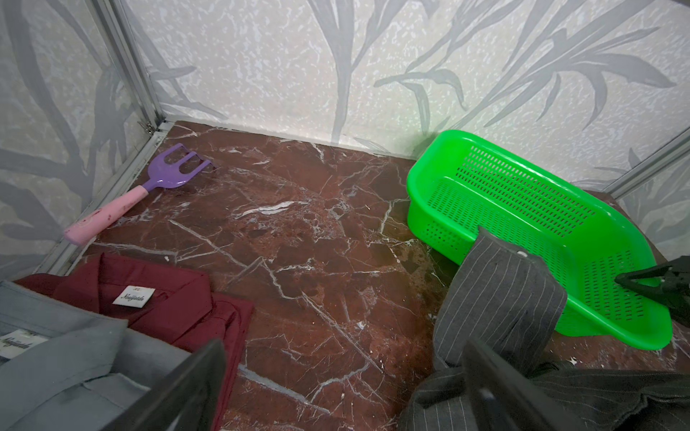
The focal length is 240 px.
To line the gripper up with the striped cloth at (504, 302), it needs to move 180 mm to the right.
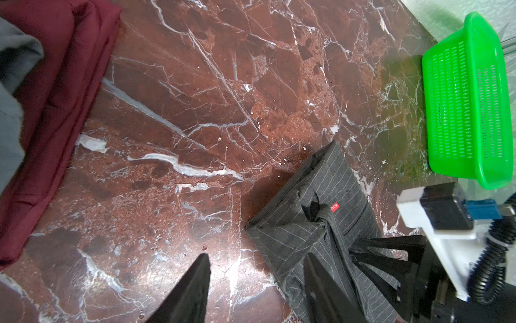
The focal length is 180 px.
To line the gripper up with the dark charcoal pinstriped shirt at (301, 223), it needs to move 54 mm to the right.
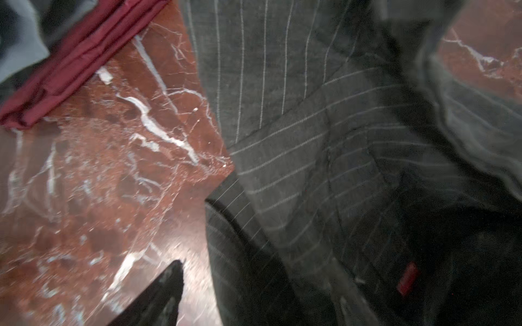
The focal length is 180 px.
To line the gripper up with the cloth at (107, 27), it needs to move 163 mm to the left.
